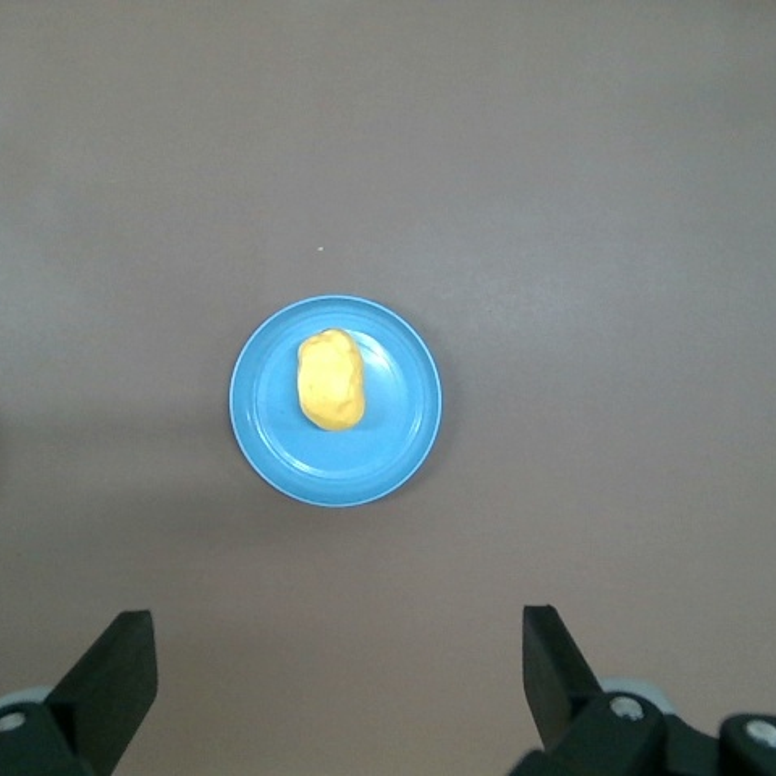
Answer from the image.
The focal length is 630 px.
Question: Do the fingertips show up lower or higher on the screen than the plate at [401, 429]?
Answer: In the picture, the fingertips appear lower than the plate at [401, 429].

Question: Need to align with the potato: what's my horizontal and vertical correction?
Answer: Shift it 3.0 cm left and 2.3 cm up.

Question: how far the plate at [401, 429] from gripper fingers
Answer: 43.2 cm, roughly.

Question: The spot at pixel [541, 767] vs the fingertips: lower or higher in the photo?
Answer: The spot at pixel [541, 767] is lower in the photo.

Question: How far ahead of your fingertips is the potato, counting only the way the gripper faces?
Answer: Looks like 39.7 cm.

